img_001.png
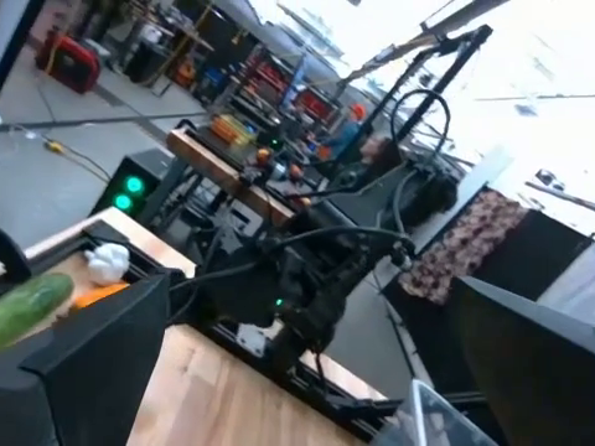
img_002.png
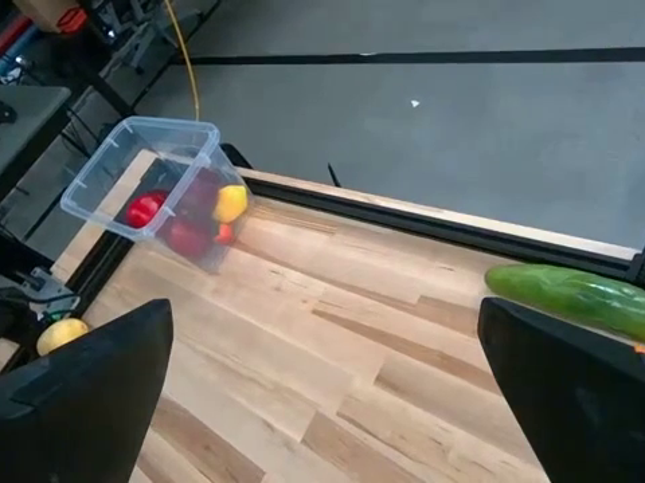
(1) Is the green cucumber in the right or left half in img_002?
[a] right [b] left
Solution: [a] right
